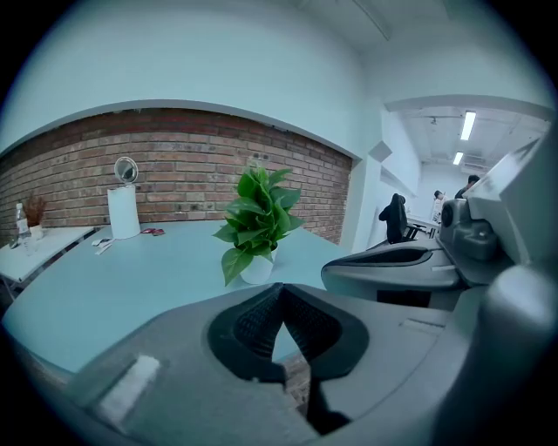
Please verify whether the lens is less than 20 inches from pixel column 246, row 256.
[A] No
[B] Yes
[B]
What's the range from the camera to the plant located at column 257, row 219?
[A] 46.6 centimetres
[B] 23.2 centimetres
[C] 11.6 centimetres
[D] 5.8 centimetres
[B]
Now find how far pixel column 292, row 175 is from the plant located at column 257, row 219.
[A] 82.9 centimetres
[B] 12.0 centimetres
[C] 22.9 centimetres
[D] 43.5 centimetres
[A]
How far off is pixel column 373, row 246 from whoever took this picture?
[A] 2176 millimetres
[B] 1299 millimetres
[A]
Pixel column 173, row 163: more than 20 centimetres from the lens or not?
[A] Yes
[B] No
[A]
